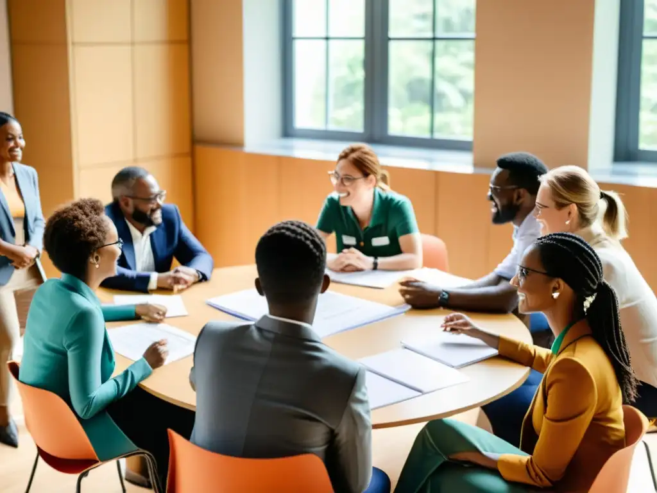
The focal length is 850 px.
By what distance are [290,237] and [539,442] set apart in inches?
33.7

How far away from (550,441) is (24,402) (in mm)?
1593

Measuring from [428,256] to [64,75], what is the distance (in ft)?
9.71

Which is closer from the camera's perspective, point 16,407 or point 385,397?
point 385,397

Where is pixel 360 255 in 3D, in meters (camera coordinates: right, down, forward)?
(0.15, 0.04, 3.87)

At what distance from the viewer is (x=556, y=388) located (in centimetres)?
215

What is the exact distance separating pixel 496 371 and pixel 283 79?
4371 mm

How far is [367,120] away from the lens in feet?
20.4

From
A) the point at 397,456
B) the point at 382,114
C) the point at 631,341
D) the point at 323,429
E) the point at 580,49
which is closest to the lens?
the point at 323,429

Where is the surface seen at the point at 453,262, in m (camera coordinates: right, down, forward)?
(0.77, 0.10, 5.20)

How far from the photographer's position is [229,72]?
6309 millimetres

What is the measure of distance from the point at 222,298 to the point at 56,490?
1.07 metres

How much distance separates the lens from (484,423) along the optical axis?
3.93 m

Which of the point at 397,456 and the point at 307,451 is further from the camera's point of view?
the point at 397,456

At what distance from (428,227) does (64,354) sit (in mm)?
3088

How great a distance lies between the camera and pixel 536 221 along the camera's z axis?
351 cm

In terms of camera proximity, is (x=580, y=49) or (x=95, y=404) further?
(x=580, y=49)

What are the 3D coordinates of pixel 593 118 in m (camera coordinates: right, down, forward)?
(1.49, -0.72, 4.77)

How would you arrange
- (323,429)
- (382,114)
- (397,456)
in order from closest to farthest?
(323,429) → (397,456) → (382,114)

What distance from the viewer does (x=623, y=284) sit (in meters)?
2.98

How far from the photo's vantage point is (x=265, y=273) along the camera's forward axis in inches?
77.9

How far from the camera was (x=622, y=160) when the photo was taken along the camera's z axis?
16.7ft

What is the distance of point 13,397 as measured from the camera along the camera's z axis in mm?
4148
